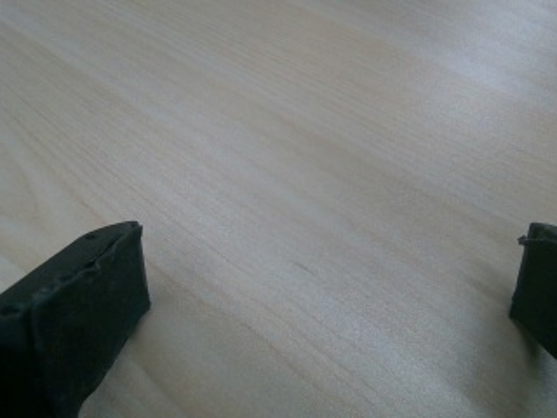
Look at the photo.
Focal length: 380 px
The depth of point column 136, row 129 is 0.126 m.
Point column 265, row 283 has a depth from the camera of 0.099 m.
The depth of point column 298, row 225 is 0.107 m.
